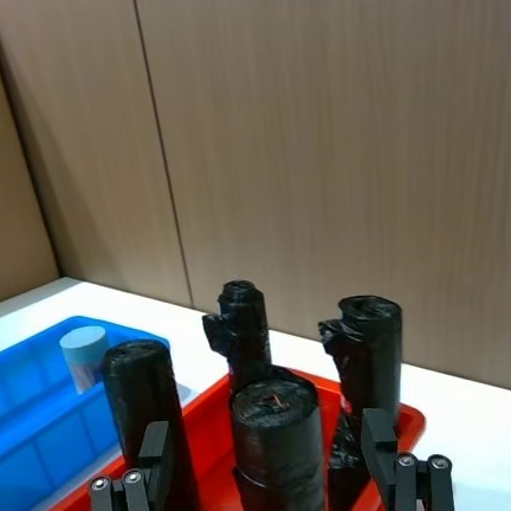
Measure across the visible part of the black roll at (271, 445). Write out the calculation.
True span: about 4.4 cm
Opposite edges: (234, 447), (322, 444)
Span in pixels = sqrt((322 - 234)^2 + (447 - 444)^2) = 88 px
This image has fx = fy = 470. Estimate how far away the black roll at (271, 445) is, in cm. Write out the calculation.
Depth = focal length * true span / span in pixels = 470 * 4.4 / 88 = 23.5 cm
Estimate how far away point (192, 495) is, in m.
0.334
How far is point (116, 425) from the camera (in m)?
0.305
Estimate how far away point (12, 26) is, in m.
0.778
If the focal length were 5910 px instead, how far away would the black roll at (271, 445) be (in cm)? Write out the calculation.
Depth = focal length * true span / span in pixels = 5910 * 4.4 / 88 = 295.5 cm
